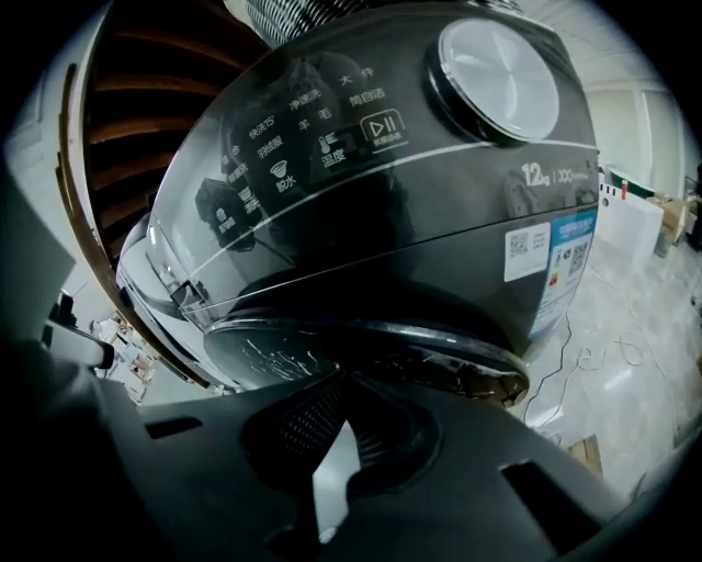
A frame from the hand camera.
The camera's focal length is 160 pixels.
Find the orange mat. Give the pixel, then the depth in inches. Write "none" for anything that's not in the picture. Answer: none
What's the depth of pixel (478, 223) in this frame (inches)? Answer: 2.8 inches
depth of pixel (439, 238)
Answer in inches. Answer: 3.2 inches
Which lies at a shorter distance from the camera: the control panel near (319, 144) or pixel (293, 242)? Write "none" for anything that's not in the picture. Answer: The control panel near (319, 144)
